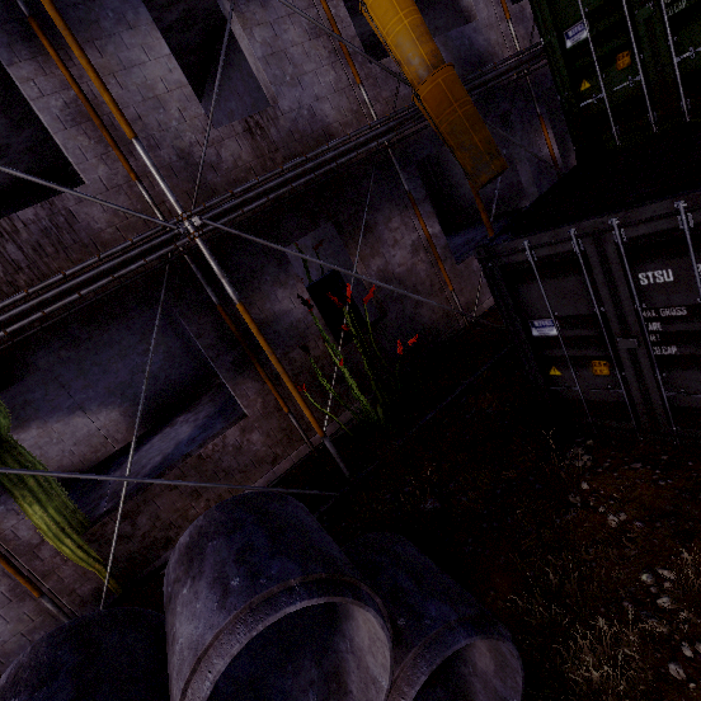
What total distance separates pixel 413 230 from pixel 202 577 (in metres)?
6.84

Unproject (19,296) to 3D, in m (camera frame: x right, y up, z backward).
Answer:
(-3.13, 0.51, -3.87)

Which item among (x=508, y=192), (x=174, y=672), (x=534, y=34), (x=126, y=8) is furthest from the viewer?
(x=508, y=192)

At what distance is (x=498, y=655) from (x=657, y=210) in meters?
3.63

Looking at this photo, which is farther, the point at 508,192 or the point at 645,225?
the point at 508,192

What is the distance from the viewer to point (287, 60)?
21.3 ft

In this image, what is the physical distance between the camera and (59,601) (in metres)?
5.74

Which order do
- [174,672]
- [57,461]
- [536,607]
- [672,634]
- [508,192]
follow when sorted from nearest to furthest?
[174,672] → [672,634] → [536,607] → [57,461] → [508,192]

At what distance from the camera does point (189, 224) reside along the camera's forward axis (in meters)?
4.41

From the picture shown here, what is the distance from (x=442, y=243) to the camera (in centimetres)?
816

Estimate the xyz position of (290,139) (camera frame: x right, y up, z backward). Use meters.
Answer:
(-0.99, 3.46, -6.62)

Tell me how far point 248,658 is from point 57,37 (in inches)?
287

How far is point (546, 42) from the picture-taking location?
5.37m

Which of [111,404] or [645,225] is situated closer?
[645,225]

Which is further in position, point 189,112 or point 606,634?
point 189,112

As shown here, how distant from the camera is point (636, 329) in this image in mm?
3797

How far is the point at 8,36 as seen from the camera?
498 centimetres

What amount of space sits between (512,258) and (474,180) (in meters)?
0.91

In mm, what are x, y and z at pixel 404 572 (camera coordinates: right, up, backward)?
(419, -1720, -3175)

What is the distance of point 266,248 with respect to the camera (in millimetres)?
6598

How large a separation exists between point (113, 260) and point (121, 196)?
206 centimetres

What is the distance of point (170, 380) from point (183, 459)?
7.86 m

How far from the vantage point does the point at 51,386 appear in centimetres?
1211
